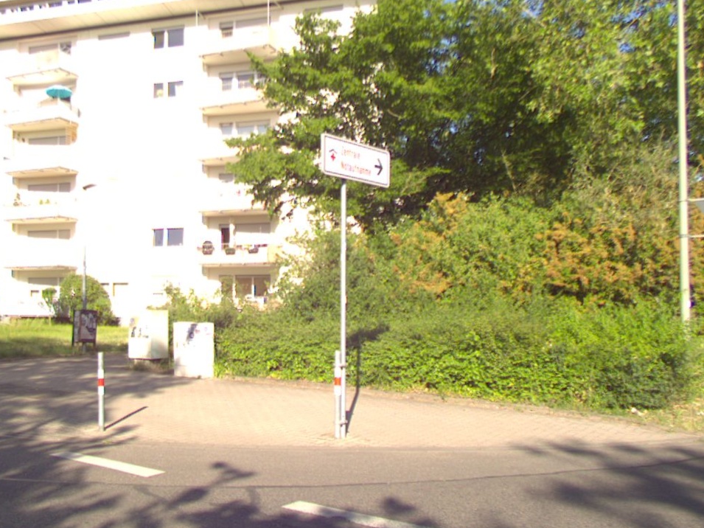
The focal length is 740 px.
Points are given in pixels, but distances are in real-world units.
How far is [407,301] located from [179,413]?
562cm

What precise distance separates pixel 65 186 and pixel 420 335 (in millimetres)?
34405

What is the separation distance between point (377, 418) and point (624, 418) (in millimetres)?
3238

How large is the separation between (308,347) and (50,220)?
1220 inches

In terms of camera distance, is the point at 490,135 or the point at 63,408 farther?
the point at 490,135

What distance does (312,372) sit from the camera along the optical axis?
43.5 feet

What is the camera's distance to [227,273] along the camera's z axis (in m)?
38.2

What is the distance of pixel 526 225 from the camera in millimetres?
17654

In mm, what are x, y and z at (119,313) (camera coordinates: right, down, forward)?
(-13195, 2733, 40376)

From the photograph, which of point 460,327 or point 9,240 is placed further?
point 9,240

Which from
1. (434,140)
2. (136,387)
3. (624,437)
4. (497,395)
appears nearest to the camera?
(624,437)

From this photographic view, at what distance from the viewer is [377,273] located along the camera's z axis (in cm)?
1550

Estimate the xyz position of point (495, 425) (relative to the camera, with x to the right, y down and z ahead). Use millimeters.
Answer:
(1842, 2072, 10112)

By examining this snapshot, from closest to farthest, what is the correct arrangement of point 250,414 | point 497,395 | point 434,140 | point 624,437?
point 624,437
point 250,414
point 497,395
point 434,140

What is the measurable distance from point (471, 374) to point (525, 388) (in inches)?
32.8

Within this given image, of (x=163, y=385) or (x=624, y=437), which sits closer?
(x=624, y=437)

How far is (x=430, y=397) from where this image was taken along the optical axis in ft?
40.2

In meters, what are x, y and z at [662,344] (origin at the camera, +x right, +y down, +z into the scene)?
(4.27, 1.11, 11.27)

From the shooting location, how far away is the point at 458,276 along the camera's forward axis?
16.0 meters

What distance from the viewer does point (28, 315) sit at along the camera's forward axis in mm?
39668

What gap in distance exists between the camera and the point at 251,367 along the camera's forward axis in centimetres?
1402

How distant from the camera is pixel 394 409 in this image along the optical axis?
37.5 ft

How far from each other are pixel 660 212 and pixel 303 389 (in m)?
8.11
